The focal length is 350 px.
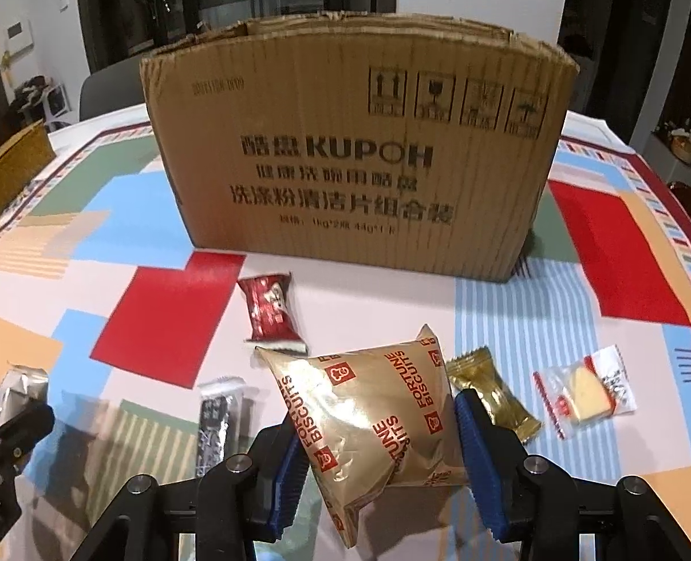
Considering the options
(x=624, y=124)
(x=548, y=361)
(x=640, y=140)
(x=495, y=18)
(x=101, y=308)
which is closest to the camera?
(x=548, y=361)

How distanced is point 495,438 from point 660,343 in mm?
207

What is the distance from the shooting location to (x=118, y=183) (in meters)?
0.363

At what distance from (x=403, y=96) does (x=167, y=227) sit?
23.3 cm

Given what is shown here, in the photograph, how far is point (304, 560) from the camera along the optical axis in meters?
0.119

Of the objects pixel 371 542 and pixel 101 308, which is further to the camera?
pixel 101 308

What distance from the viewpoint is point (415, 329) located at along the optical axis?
0.657ft

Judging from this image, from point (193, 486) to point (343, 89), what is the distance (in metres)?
0.161

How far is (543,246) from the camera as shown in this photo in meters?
0.245

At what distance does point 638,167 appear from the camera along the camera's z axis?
363mm

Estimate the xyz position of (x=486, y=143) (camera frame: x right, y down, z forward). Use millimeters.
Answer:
(64, -66, 148)

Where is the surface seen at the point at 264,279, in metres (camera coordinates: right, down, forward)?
(-0.048, -0.001, 0.208)

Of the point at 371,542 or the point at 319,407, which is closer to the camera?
the point at 319,407

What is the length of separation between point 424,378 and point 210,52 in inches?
6.88

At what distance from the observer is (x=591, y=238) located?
25.2 cm

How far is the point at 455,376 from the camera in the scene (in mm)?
171

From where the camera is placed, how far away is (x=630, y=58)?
1.653 meters

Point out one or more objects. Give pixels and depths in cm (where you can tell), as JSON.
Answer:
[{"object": "gold candy", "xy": [496, 406]}, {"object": "open-topped cardboard box", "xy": [359, 160], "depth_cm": 17.3}, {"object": "long dark bar", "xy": [216, 423], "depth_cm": 15.0}, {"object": "red packet", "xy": [270, 309], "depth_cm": 19.4}]
